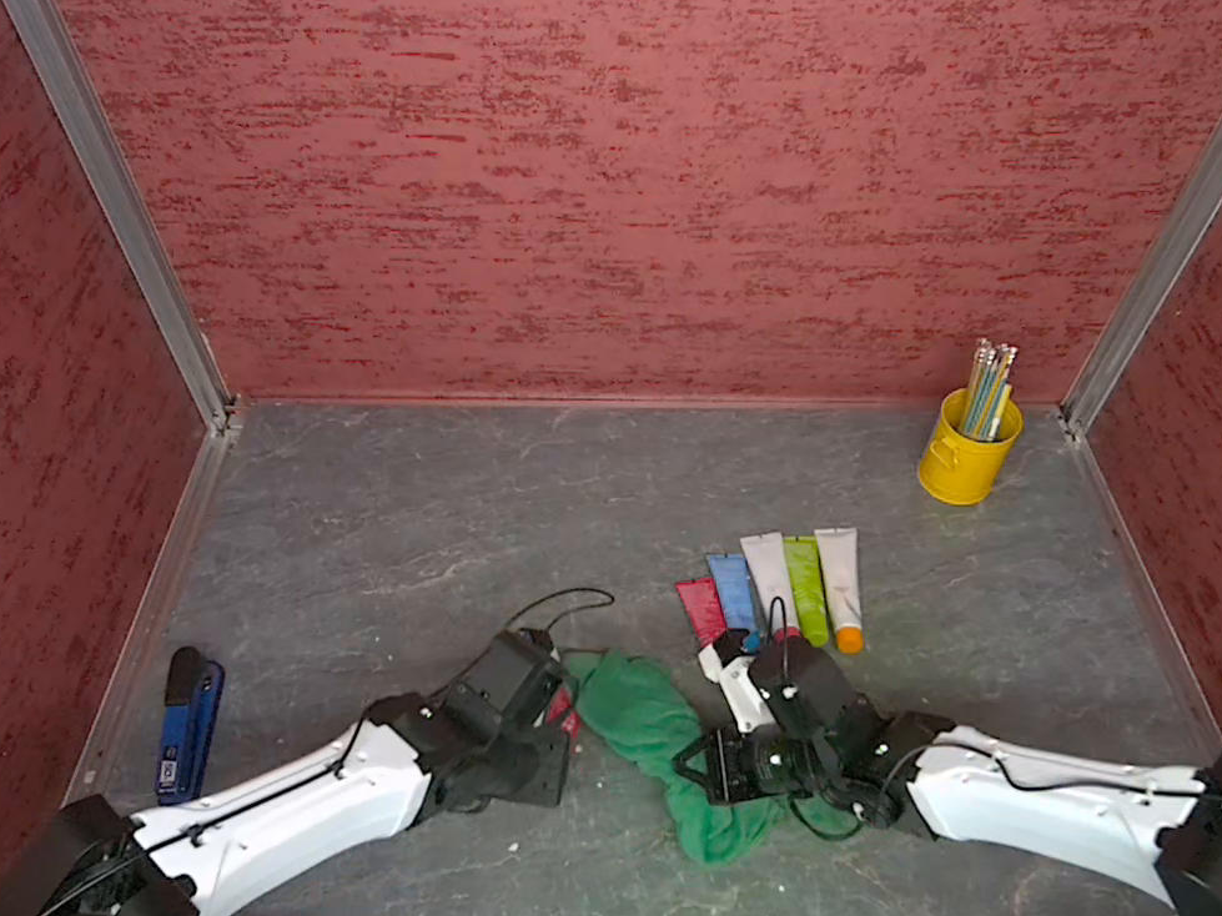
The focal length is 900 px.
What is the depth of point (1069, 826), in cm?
52.2
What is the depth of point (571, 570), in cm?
107.2
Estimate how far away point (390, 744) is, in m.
0.594
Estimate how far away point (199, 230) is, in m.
1.057
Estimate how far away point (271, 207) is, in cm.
103.4
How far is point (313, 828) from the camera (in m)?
0.519
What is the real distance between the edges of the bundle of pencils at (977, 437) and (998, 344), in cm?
11.2
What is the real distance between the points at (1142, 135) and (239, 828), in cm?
106.7
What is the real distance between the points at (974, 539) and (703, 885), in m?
0.539
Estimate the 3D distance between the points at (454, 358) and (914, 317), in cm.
59.9
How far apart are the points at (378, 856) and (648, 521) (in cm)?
48.6
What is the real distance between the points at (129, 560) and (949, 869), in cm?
95.3
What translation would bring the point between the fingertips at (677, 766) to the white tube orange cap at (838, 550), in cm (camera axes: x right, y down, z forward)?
20.9, -19.2, 21.6
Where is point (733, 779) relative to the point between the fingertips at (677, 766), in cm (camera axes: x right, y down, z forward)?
4.1, -1.8, -9.4
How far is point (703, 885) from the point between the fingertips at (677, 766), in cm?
10.8
